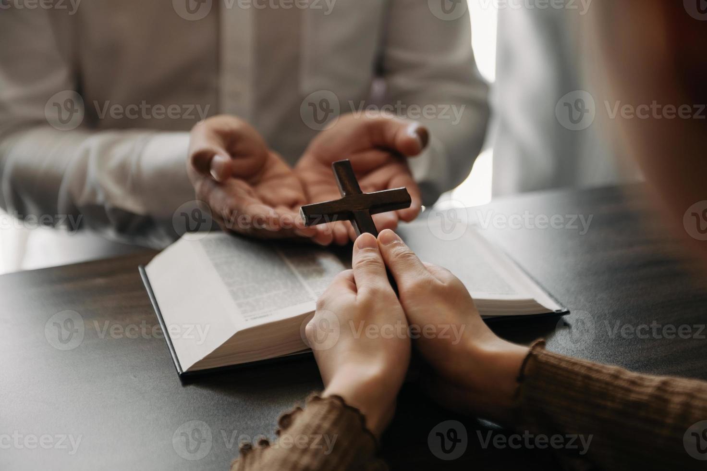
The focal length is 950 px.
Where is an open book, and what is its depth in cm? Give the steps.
Position in the image: (286, 292)
Endpoints: (155, 303), (522, 271)
Size in pixels = sqrt((522 - 155)**2 + (303 - 271)**2) = 368 px
Physical size ~ 27.0 cm
Distance = focal length * physical size / size in pixels = 950 * 27.0 / 368 = 69.7 cm
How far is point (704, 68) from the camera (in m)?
0.387
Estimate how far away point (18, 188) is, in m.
1.012
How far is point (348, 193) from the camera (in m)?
0.745
